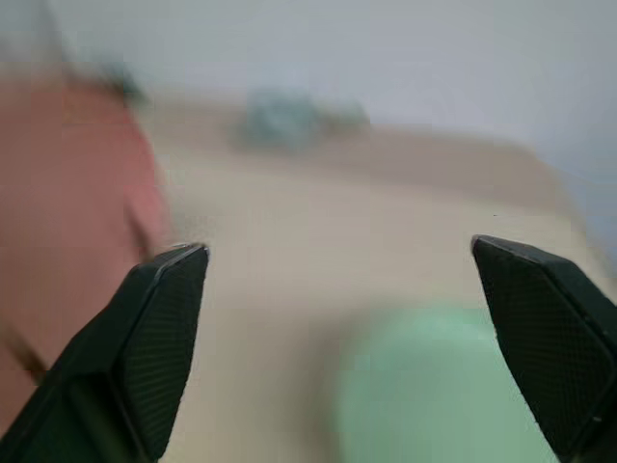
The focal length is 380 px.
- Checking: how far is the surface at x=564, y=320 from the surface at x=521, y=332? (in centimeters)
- 1.5 centimeters.
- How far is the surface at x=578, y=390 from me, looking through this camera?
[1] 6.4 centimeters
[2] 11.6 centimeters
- [1] 6.4 centimeters
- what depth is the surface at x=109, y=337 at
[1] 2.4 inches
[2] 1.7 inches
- [1] 2.4 inches
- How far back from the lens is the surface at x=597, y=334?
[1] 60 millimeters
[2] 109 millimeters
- [1] 60 millimeters
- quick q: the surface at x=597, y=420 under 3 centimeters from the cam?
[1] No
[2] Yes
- [1] No
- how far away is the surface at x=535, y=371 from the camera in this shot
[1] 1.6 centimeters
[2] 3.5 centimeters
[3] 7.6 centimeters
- [3] 7.6 centimeters
